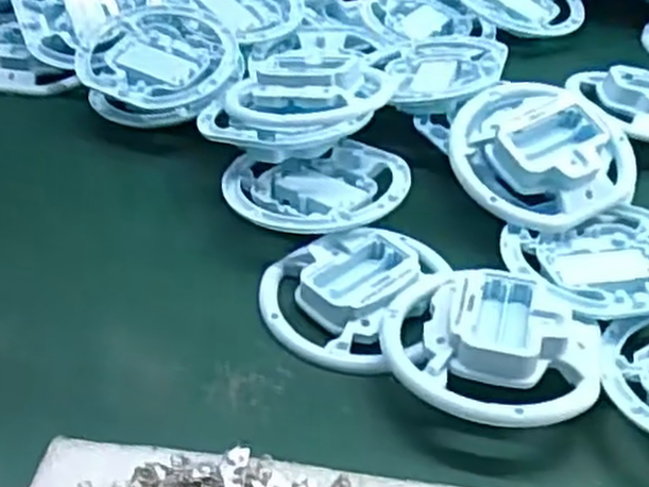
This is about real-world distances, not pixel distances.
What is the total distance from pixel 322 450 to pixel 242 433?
3.7 cm

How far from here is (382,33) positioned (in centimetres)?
63.7

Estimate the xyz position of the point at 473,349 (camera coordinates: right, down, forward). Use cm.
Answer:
(6.6, 4.7, 37.8)

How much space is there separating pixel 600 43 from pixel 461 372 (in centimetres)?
41.8

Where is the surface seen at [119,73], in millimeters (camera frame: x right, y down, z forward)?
(-139, -115, 575)

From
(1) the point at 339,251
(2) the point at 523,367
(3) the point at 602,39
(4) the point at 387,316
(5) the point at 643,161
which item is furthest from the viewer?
(3) the point at 602,39

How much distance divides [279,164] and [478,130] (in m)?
0.119

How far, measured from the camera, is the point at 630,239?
1.561 feet

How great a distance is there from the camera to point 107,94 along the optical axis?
0.559 meters

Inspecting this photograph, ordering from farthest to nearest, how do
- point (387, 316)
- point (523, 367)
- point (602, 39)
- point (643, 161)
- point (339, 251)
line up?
point (602, 39)
point (643, 161)
point (339, 251)
point (387, 316)
point (523, 367)

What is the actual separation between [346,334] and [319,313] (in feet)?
0.062

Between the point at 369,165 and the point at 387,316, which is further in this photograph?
the point at 369,165

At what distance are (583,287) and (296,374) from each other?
0.153 metres

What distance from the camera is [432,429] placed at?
1.301 feet

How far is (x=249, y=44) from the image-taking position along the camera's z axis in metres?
0.610

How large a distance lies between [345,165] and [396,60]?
0.122 m

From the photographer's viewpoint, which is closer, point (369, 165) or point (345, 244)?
point (345, 244)

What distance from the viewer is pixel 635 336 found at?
420 mm

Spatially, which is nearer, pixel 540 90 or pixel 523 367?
pixel 523 367

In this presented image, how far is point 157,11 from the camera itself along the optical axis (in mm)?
614

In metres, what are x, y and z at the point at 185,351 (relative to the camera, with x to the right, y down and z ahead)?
(-0.071, 0.055, 0.433)

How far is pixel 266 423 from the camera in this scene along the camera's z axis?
0.386 metres

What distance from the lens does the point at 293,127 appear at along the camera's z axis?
0.506m
